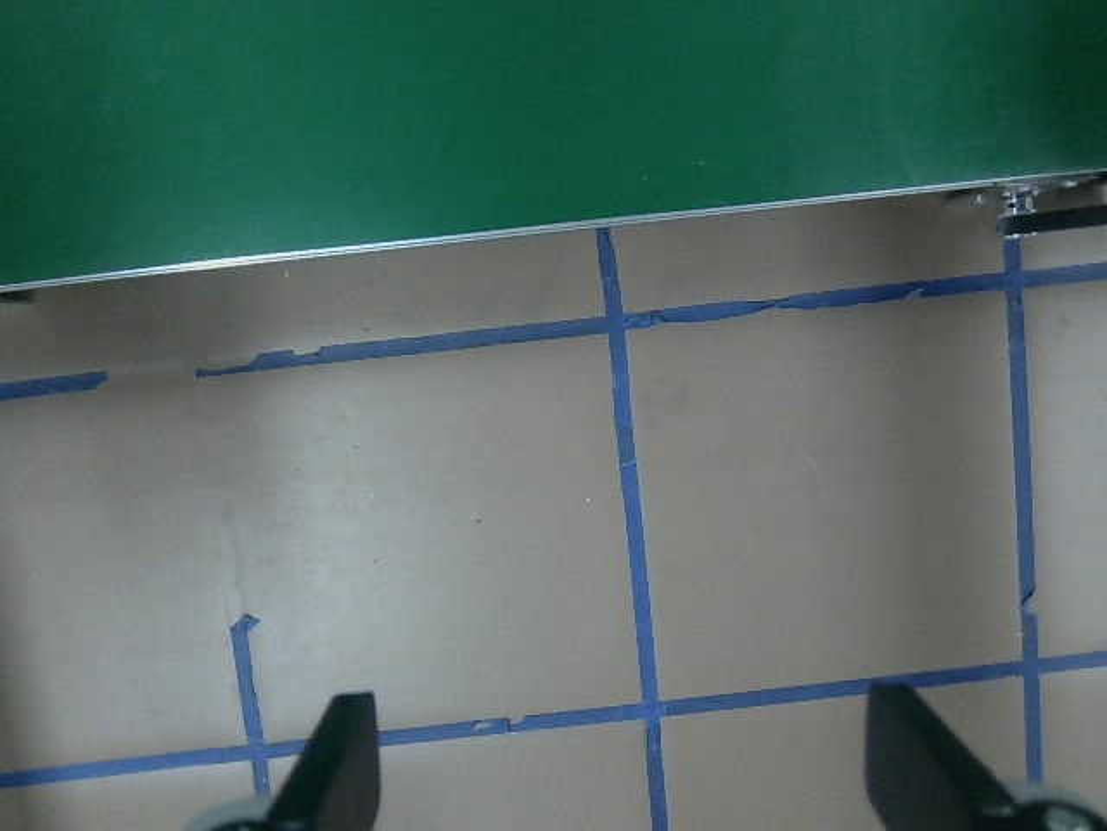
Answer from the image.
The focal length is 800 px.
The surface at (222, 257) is 82 mm above the tabletop.
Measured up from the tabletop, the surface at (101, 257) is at 81 mm.
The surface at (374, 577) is 0 mm above the tabletop.
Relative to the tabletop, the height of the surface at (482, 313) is 0 mm.
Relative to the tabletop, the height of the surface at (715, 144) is 80 mm.
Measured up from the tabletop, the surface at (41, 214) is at 80 mm.
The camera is 476 mm above the tabletop.
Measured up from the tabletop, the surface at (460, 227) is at 83 mm.
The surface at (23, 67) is 80 mm above the tabletop.
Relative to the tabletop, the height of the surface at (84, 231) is 81 mm.
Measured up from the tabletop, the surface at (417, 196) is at 83 mm.
